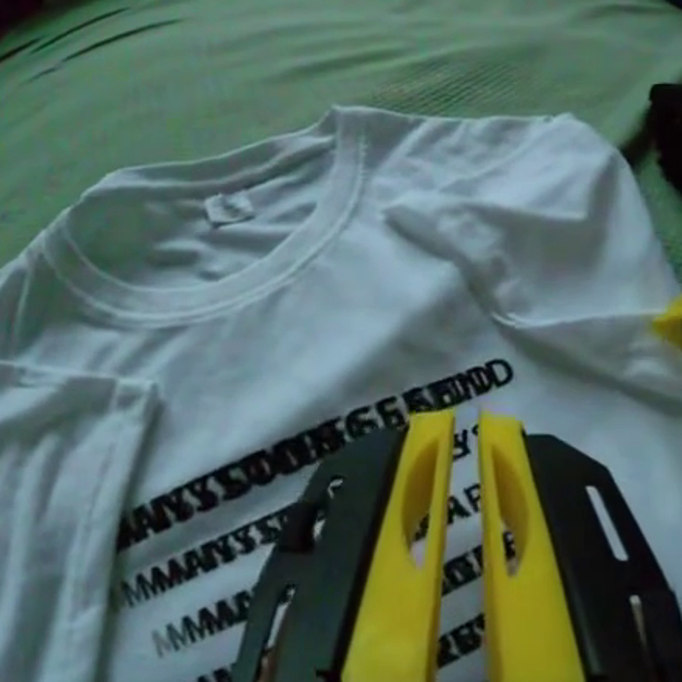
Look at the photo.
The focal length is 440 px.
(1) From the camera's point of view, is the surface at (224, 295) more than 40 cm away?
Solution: No.
